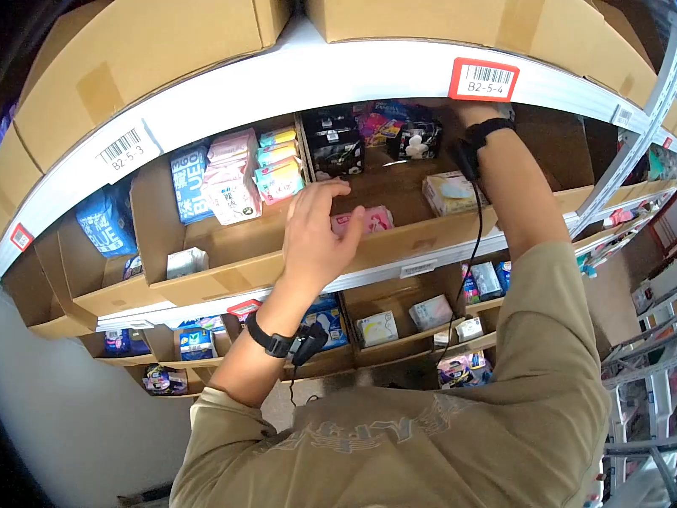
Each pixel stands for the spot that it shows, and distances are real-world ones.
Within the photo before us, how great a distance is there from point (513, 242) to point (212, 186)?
1.637ft

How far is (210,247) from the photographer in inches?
19.41

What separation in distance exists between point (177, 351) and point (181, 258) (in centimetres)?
53.2

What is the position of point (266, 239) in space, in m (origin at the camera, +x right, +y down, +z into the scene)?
(-0.142, -0.028, 0.497)

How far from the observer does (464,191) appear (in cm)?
42.3

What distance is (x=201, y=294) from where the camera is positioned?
1.324 feet

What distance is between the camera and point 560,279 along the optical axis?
0.191 metres

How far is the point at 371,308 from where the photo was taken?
785 mm

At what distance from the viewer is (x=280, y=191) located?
50.9 cm

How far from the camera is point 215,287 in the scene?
0.392 metres

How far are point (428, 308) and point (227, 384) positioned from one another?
568 millimetres

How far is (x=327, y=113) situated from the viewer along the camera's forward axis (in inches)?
21.29

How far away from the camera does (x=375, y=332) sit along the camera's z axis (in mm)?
666

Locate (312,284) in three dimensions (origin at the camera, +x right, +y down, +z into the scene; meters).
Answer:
(-0.031, 0.036, 0.316)

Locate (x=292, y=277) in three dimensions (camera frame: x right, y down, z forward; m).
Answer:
(-0.056, 0.029, 0.315)
